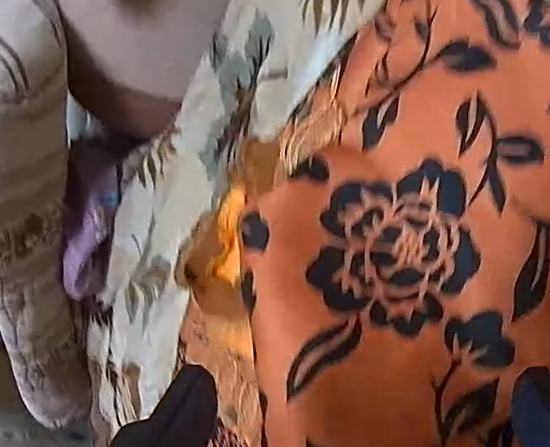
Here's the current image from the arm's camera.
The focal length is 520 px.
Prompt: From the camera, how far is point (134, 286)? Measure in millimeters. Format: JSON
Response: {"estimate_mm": 640}

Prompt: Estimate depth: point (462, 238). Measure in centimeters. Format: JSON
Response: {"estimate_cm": 17.8}

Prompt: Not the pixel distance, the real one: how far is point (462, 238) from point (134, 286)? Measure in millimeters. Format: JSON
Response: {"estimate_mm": 530}

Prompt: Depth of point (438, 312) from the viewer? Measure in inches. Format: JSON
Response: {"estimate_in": 7.0}

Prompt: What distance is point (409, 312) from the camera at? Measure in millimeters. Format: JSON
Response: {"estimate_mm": 182}

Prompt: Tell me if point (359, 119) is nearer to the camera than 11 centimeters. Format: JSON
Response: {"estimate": false}

